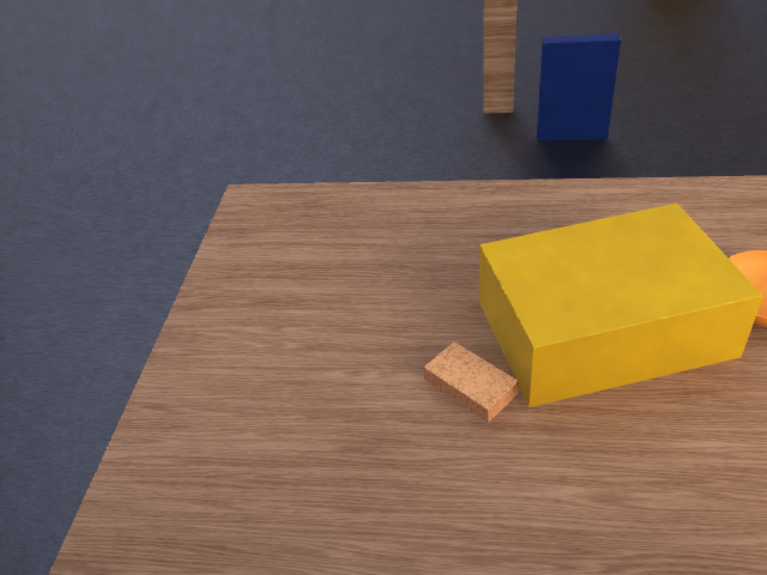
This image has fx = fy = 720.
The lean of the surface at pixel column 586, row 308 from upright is 90 deg.
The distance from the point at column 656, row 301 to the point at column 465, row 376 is 19.8 cm.
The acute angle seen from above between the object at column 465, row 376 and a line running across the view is 45 deg.
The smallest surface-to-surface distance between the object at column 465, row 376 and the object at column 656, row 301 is 0.4 cm.
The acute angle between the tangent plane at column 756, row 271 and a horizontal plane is 41 deg.
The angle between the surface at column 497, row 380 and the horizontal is 0 deg.
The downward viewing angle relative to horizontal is 42 deg.
